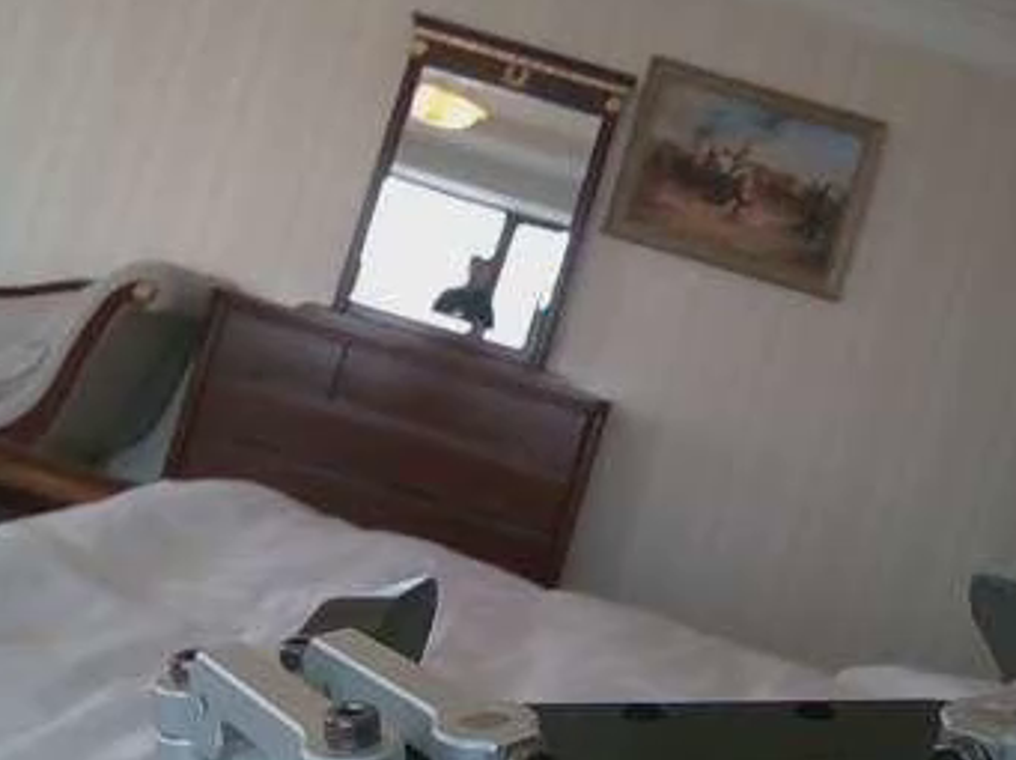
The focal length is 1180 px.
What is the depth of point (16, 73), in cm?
368.4
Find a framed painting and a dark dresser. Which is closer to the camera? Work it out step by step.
Framed painting: pixel (746, 180), depth ~ 376.0 cm
Dark dresser: pixel (370, 421), depth ~ 323.5 cm
Comparison: 323.5 < 376.0
Closer: dark dresser
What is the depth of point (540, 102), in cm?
371.5
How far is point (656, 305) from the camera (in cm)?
374.6
